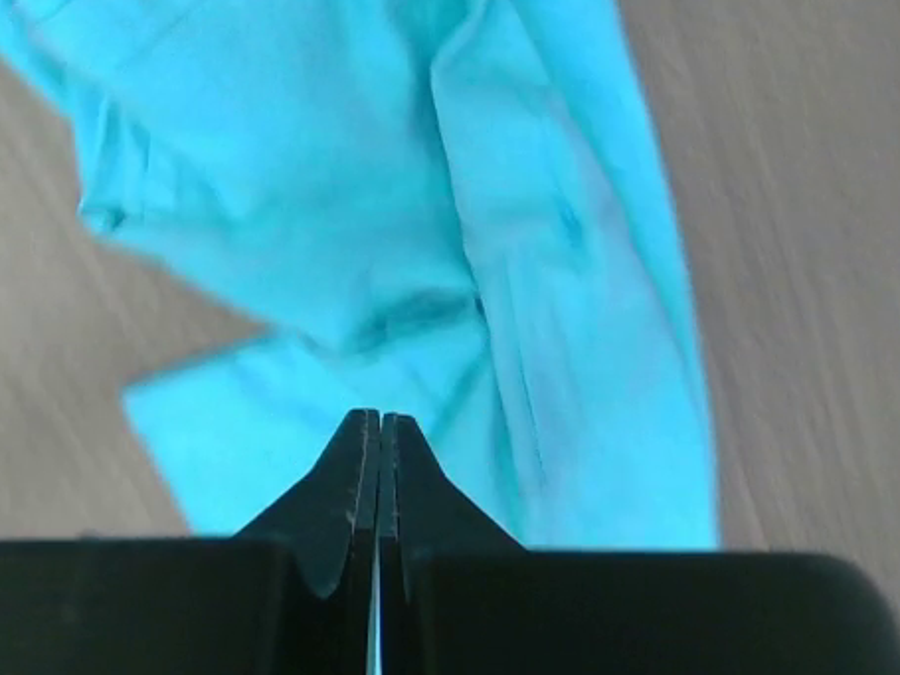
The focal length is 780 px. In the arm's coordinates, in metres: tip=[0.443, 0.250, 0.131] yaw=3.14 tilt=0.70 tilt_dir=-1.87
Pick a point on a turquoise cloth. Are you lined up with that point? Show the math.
Turquoise cloth: pixel (345, 86)
Where the gripper would land if it went straight down: (312, 331)
Error right in the picture ≈ 0.010 m
Error up in the picture ≈ 0.072 m
Picture right, in the arm's axes = (cos(yaw), sin(yaw)) = (cos(3.14), sin(3.14)) = (-1.000, 0.002)
Picture up, in the arm's axes = (-sin(yaw), cos(yaw)) = (-0.002, -1.000)
Move = error right × picture right + error up × picture up = 0.010 × (-1.000, 0.002) + 0.072 × (-0.002, -1.000) = (-0.010, -0.072) m
New position = tip + move = (0.443, 0.250) + (-0.010, -0.072) = (0.433, 0.178) m
Distance to move = √((-0.010)² + (-0.072)²) = 0.073 m
Lined up (within 0.02 m)? 0.073 ≥ 0.02, so no
